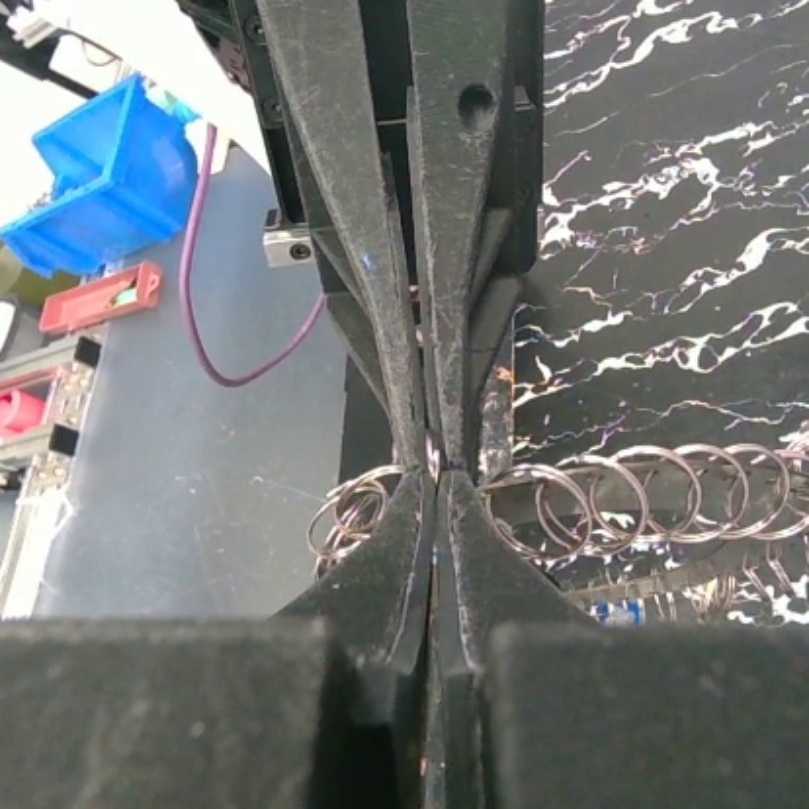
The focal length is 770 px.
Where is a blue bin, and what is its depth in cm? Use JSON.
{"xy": [122, 159], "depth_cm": 81.7}
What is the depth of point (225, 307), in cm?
78.4
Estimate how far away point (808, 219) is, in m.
0.48
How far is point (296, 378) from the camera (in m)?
0.69
